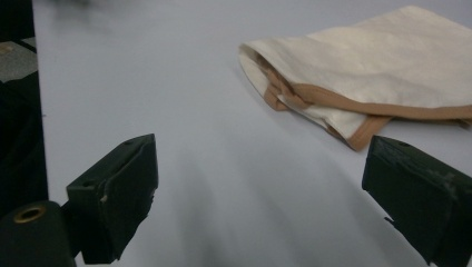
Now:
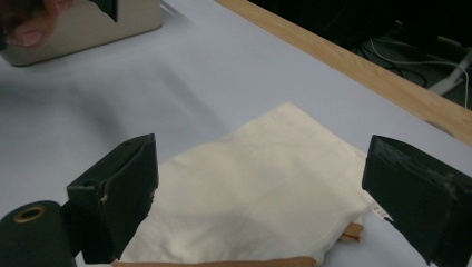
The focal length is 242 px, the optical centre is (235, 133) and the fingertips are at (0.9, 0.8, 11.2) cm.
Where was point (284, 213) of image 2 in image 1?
[437, 79]
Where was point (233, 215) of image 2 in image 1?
[384, 76]
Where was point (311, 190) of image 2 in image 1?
[459, 67]
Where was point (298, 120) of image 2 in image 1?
[426, 19]
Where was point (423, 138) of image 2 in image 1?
out of view
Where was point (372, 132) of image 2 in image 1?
out of view
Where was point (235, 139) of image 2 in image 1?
[365, 27]
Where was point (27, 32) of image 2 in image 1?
out of view
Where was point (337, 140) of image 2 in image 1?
out of view
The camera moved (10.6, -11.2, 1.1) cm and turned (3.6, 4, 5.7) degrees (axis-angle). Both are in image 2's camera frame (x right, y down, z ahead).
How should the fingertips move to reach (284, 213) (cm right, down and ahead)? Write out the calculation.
Same point in image 1: (437, 79)
Lens distortion: small
Corrected for the turn = (437, 79) rotated by (-3.6, -4, -5.7) degrees = (402, 79)
Parallax in y = 79 - 213 = -134 px
Pixels from centre = 79 - 133 = -54 px
Depth = (focal length * move down - pixels from centre * move ahead) / parallax = (242 * (-11.2) - (-54) * 1.1) / (-134) = (-2710.4 - (-59.4)) / (-134) = -2651 / (-134) = 19.8 cm
Right of the camera = (x - centre x) * depth / focal length = (284 - 235) * 19.8 / 242 = 4.0 cm
Down from the camera = (y - centre y) * depth / focal length = (213 - 133) * 19.8 / 242 = 6.5 cm
From the fingertips = (right, down, depth) - fingertips = (4.0, 6.5, 19.8) - (0.9, 0.8, 11.2) = (3.1, 5.7, 8.6) cm
Between the fingers? no
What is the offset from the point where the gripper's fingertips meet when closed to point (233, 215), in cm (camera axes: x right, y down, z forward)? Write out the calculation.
Same point in image 1: (384, 76)
Lens distortion: small
Corrected for the turn = (384, 76) rotated by (-3.6, -4, -5.7) degrees = (355, 81)
Parallax in y = 81 - 215 = -134 px
Pixels from centre = 81 - 133 = -52 px
Depth = (focal length * move down - pixels from centre * move ahead) / parallax = (242 * (-11.2) - (-52) * 1.1) / (-134) = (-2710.4 - (-57.2)) / (-134) = -2653.2 / (-134) = 19.8 cm
Right of the camera = (x - centre x) * depth / focal length = (233 - 235) * 19.8 / 242 = -0.2 cm
Down from the camera = (y - centre y) * depth / focal length = (215 - 133) * 19.8 / 242 = 6.7 cm
From the fingertips = (right, down, depth) - fingertips = (-0.2, 6.7, 19.8) - (0.9, 0.8, 11.2) = (-1.1, 5.9, 8.6) cm
Between the fingers? no
